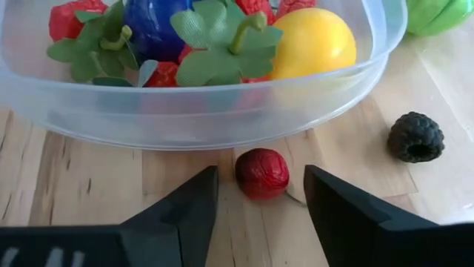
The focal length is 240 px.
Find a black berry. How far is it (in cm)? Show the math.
Position in the image: (416, 136)
Edge pixels: (410, 162), (424, 114)
Size in the image = √((424 − 410)² + (162 − 114)²) = 50 px
Physical size ≈ 2.5 cm
Distance = focal length × physical size / size in the image = 240 × 2.5 / 50 = 12.0 cm
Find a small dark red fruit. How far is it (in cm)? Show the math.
Position in the image: (262, 173)
Edge pixels: (237, 182), (287, 165)
Size in the image = √((287 − 237)² + (182 − 165)²) = 53 px
Physical size ≈ 2.2 cm
Distance = focal length × physical size / size in the image = 240 × 2.2 / 53 = 10.0 cm
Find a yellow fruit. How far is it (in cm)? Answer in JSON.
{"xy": [312, 42], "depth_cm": 9.3}
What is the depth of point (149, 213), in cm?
6.4
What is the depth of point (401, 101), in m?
0.145
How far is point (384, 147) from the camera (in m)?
0.130
